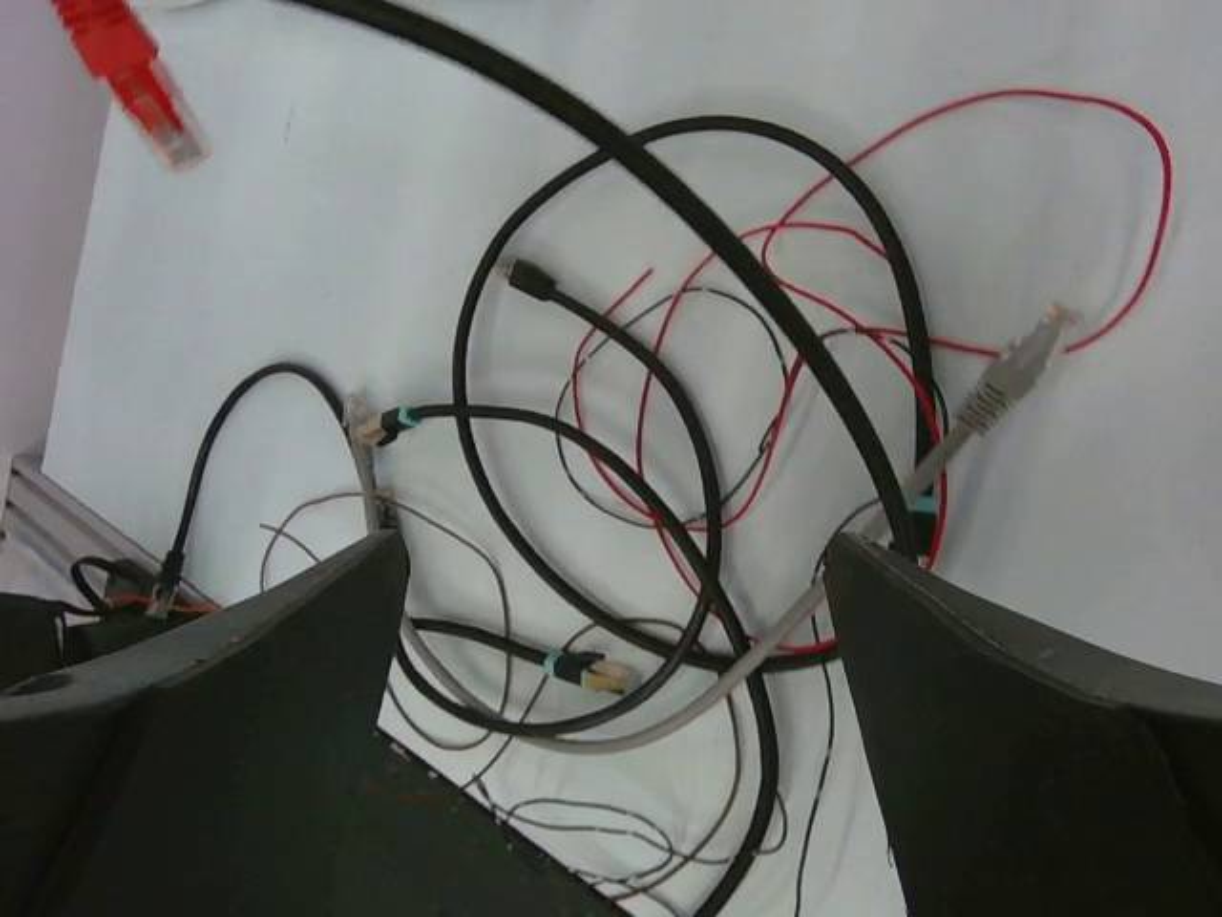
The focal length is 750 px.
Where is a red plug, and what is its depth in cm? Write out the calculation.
Pixel: (130, 86)
Opposite edges: (109, 89), (160, 59)
Size in pixels = √((160 - 109)² + (89 - 59)²) = 59 px
Real size ≈ 1.2 cm
Depth = focal length · real size / size in pixels = 750 · 1.2 / 59 = 15.3 cm
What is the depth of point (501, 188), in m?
0.374
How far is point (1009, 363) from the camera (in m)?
0.253
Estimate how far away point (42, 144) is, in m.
0.599
